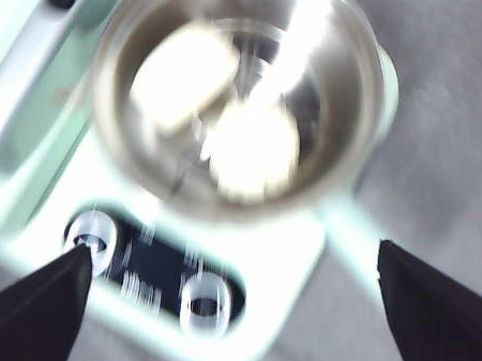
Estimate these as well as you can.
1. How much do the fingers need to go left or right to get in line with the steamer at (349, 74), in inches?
right 2.4 inches
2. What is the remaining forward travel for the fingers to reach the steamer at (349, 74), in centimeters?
approx. 14.5 centimeters
